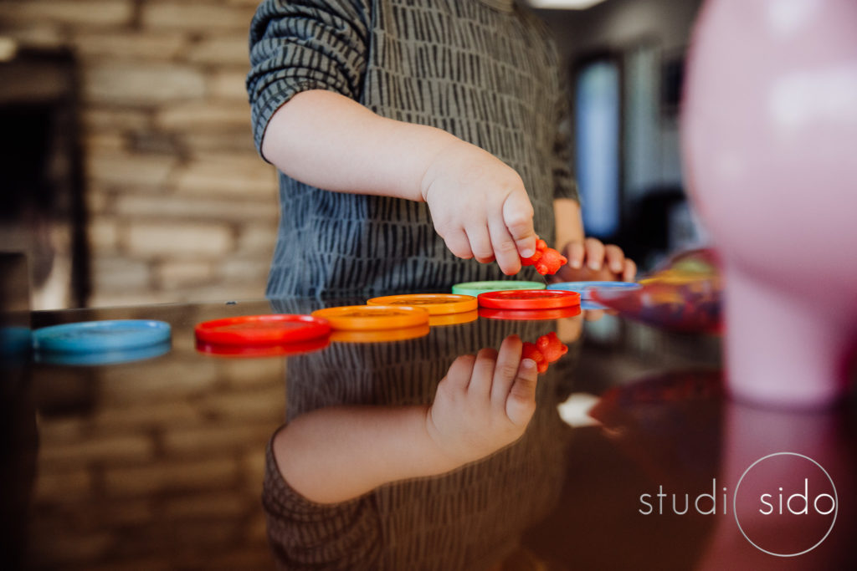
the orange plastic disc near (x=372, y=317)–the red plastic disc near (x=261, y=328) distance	6.5 cm
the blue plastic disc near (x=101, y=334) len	7.8 cm
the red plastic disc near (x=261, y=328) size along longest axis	7.5 cm
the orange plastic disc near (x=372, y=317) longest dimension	6.9 cm
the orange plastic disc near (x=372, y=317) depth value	50.4 cm
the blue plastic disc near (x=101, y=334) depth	49.1 cm
